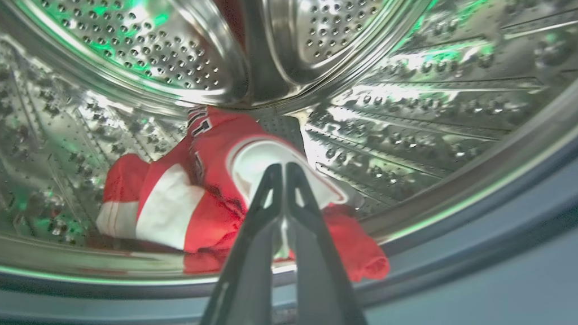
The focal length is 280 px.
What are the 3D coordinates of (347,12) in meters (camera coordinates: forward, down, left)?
(0.351, -0.194, -0.075)

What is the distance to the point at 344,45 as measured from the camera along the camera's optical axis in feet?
1.251

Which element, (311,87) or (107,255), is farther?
(311,87)

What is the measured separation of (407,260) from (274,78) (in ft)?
1.029

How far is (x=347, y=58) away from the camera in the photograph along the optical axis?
1.265 feet

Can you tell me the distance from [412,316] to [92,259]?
182 millimetres

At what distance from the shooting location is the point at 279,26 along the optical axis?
0.352m

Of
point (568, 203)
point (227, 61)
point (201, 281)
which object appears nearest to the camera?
point (568, 203)

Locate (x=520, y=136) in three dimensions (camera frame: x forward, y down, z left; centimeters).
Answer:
(14.8, -1.4, -12.6)

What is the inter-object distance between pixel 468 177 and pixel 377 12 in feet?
0.912

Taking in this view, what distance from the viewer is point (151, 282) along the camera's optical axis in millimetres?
165

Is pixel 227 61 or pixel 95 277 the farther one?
pixel 227 61

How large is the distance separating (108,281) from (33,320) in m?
0.036

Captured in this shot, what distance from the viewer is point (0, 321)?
0.120 metres

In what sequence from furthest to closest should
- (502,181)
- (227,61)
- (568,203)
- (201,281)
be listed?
(227,61) > (201,281) > (502,181) > (568,203)

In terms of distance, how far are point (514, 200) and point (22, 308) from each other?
0.808ft

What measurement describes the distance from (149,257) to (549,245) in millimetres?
214

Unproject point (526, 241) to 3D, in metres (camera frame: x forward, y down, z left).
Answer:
(0.126, 0.037, -0.110)

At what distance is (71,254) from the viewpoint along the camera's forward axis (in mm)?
157

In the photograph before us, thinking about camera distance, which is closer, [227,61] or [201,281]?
[201,281]

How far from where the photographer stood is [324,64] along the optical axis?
0.398 metres

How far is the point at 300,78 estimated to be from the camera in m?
0.407

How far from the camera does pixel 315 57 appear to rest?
0.390 metres
